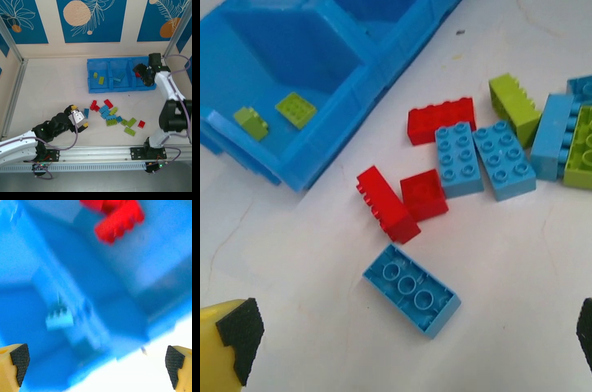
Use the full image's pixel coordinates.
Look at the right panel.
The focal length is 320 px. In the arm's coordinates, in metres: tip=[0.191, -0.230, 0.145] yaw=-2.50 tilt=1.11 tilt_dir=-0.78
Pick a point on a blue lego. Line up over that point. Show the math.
Blue lego: at (412, 290)
Spot straight below the gripper: (482, 375)
Offset right in the image ≈ -0.037 m
Offset up in the image ≈ 0.050 m
Image right, in the arm's axes = (cos(yaw), sin(yaw)) = (cos(-2.50), sin(-2.50)) = (-0.801, -0.598)
Image up, in the arm's axes = (-sin(yaw), cos(yaw)) = (0.598, -0.801)
Move = offset right × image right + offset up × image up = -0.037 × (-0.801, -0.598) + 0.050 × (0.598, -0.801) = (0.060, -0.018) m
New position = tip + move = (0.191, -0.230) + (0.060, -0.018) = (0.251, -0.248) m
Length of the move = √(0.060² + (-0.018)²) = 0.063 m
Lined up before the move (within 0.02 m)? 0.063 ≥ 0.02, so no
